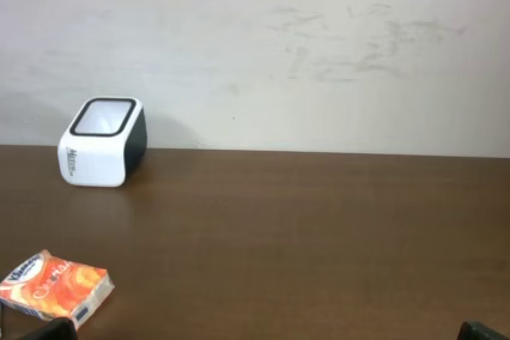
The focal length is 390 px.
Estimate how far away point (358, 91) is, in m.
0.580
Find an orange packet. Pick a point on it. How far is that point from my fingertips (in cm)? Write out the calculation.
Where the fingertips would meet: at (263, 339), depth ~ 9.5 cm
Orange packet: at (54, 287), depth ~ 31.0 cm
Ahead = object depth - fingertip depth = 31.0 - 9.5 = 21.5 cm
Right of the fingertips ~ -16.9 cm
Down from the fingertips ~ 3.8 cm
Distance = sqrt(ahead**2 + right**2 + down**2) = sqrt(21.5**2 + (-16.9)**2 + 3.8**2) = 27.6 cm
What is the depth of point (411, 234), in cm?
43.2
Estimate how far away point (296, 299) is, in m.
0.343
